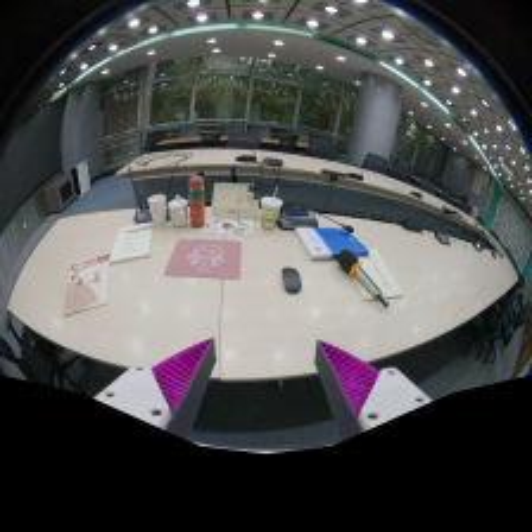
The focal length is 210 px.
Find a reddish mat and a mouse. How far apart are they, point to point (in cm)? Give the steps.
Reddish mat: at (203, 257), depth ≈ 71.6 cm
Mouse: at (293, 281), depth ≈ 65.2 cm
Offset in the image plane ≈ 31.9 cm
Depth offset = 71.6 - 65.2 = 6.4 cm
Straight-line distance = √(offset in the image plane² + depth offset²) = √(31.9² + 6.4²) = 32.5 cm
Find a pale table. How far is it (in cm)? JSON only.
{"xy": [238, 321], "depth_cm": 54.0}
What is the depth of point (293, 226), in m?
0.926
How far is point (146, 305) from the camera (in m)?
0.529
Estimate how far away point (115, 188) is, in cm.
296.1
